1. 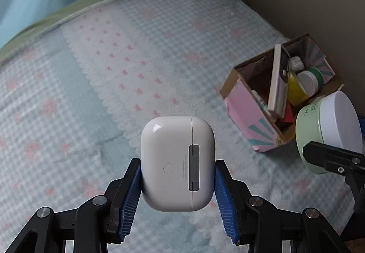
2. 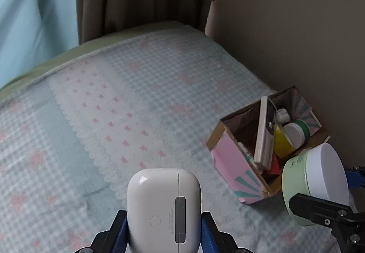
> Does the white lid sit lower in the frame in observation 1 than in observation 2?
no
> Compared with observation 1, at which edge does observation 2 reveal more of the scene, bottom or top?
top
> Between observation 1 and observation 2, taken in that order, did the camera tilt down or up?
up
